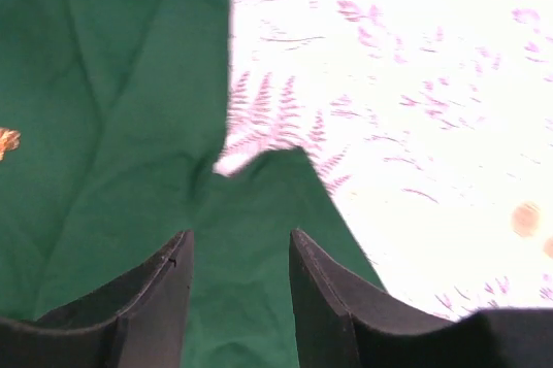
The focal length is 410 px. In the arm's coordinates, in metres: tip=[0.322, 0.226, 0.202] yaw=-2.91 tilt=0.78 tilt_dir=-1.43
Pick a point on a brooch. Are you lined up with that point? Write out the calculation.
Brooch: pixel (0, 143)
Where the gripper would land if lowered vertically: (224, 190)
Offset right in the image ≈ -0.175 m
Offset up in the image ≈ 0.038 m
Image right, in the arm's axes = (cos(yaw), sin(yaw)) = (cos(-2.91), sin(-2.91)) = (-0.973, -0.230)
Image up, in the arm's axes = (-sin(yaw), cos(yaw)) = (0.230, -0.973)
Move = offset right × image right + offset up × image up = -0.175 × (-0.973, -0.230) + 0.038 × (0.230, -0.973) = (0.179, 0.003) m
New position = tip + move = (0.322, 0.226) + (0.179, 0.003) = (0.501, 0.229) m
Length of the move = √(0.179² + 0.003²) = 0.179 m
Lined up (within 0.02 m)? 0.179 ≥ 0.02, so no
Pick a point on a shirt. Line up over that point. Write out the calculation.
Shirt: pixel (99, 69)
Where the gripper would land if lowered vertically: (224, 190)
Offset right in the image ≈ -0.094 m
Offset up in the image ≈ 0.094 m
Image right, in the arm's axes = (cos(yaw), sin(yaw)) = (cos(-2.91), sin(-2.91)) = (-0.973, -0.230)
Image up, in the arm's axes = (-sin(yaw), cos(yaw)) = (0.230, -0.973)
Move = offset right × image right + offset up × image up = -0.094 × (-0.973, -0.230) + 0.094 × (0.230, -0.973) = (0.113, -0.070) m
New position = tip + move = (0.322, 0.226) + (0.113, -0.070) = (0.435, 0.156) m
Length of the move = √(0.113² + (-0.070)²) = 0.133 m
Lined up to begin with (within 0.02 m)? 0.133 ≥ 0.02, so no
